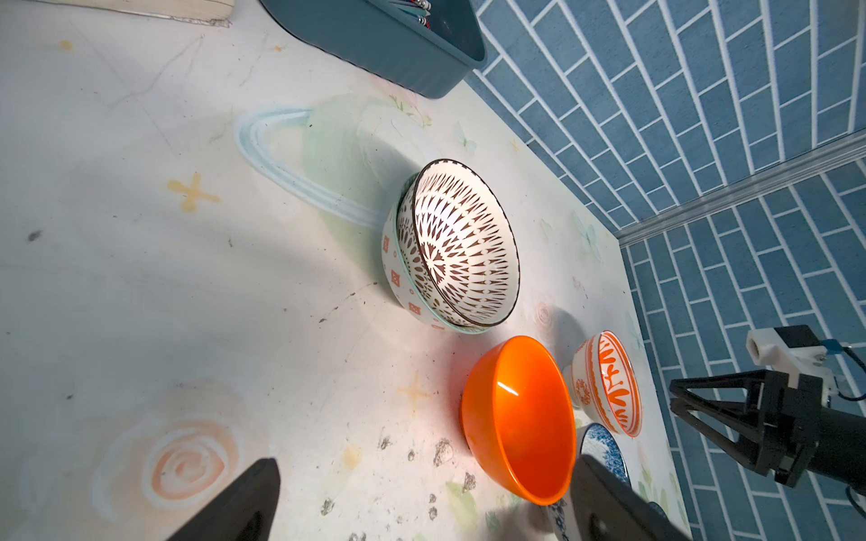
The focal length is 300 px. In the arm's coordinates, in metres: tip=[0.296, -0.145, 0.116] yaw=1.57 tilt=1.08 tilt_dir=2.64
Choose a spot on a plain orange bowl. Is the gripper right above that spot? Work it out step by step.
Plain orange bowl: at (515, 406)
Spot straight below the gripper: (294, 449)
Gap right in the image ≈ 0.180 m
Gap up in the image ≈ 0.026 m
Image right, in the arm's axes = (cos(yaw), sin(yaw)) = (cos(1.57), sin(1.57)) = (0.001, 1.000)
Image up, in the arm's axes = (-sin(yaw), cos(yaw)) = (-1.000, 0.001)
Move = gap right · image right + gap up · image up = 0.180 · (0.001, 1.000) + 0.026 · (-1.000, 0.001) = (-0.026, 0.180) m
Target = tip + move = (0.296, -0.145) + (-0.026, 0.180) = (0.270, 0.035) m
Distance to move = √((-0.026)² + 0.180²) = 0.182 m
Lined up (within 0.02 m)? 0.182 ≥ 0.02, so no
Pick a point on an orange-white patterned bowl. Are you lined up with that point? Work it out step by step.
Orange-white patterned bowl: at (600, 374)
Spot straight below the gripper: (294, 449)
Gap right in the image ≈ 0.289 m
Gap up in the image ≈ 0.058 m
Image right, in the arm's axes = (cos(yaw), sin(yaw)) = (cos(1.57), sin(1.57)) = (0.001, 1.000)
Image up, in the arm's axes = (-sin(yaw), cos(yaw)) = (-1.000, 0.001)
Move = gap right · image right + gap up · image up = 0.289 · (0.001, 1.000) + 0.058 · (-1.000, 0.001) = (-0.058, 0.289) m
Target = tip + move = (0.296, -0.145) + (-0.058, 0.289) = (0.238, 0.144) m
Distance to move = √((-0.058)² + 0.289²) = 0.295 m
Lined up (within 0.02 m)? 0.295 ≥ 0.02, so no
